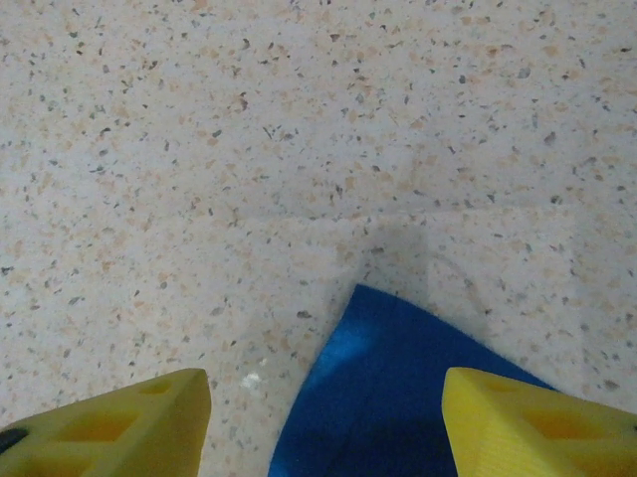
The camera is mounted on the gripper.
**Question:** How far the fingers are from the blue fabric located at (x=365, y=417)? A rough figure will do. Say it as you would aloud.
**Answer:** three centimetres

